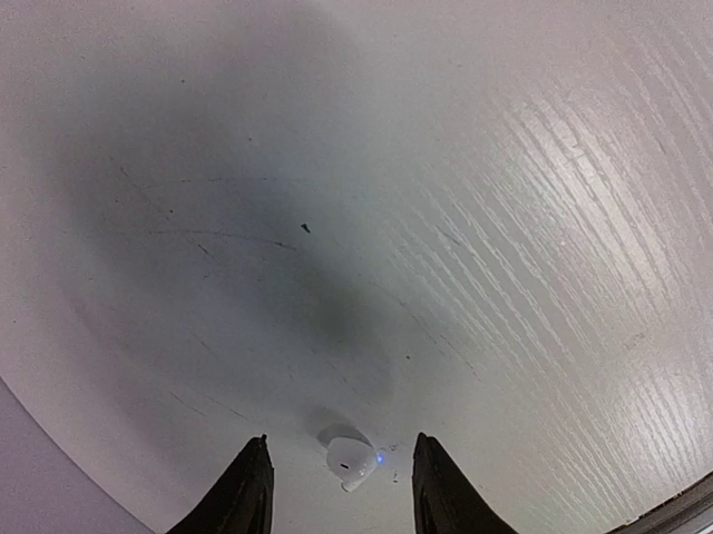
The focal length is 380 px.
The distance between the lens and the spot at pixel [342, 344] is 112 mm.
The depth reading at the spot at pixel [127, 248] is 119 mm.
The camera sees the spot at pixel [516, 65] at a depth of 74 mm.
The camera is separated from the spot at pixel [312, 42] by 83 mm.
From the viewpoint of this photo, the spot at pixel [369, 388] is 116 mm away.
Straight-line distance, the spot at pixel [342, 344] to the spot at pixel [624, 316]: 85 mm.
